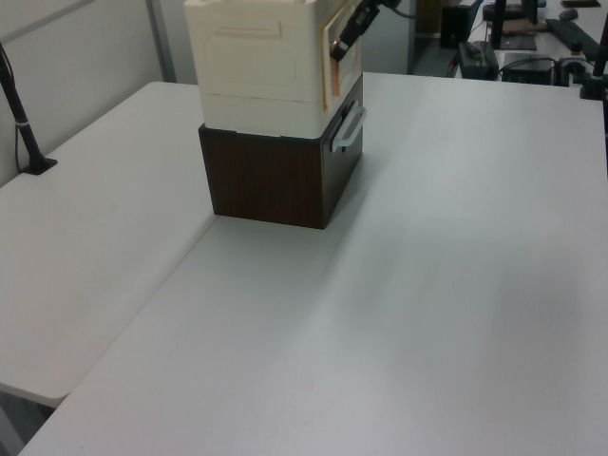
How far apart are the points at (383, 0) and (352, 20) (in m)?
0.059
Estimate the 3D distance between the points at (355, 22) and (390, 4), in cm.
6.6
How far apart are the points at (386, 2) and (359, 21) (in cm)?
5.3
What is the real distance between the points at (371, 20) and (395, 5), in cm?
4.6
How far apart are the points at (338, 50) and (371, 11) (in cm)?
9.6
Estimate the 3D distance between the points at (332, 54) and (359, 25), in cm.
10.2
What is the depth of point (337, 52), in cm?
102.9
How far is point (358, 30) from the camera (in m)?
0.959
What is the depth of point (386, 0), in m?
0.945
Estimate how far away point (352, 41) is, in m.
0.986
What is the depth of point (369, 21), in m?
0.984
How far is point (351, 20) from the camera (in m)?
0.948
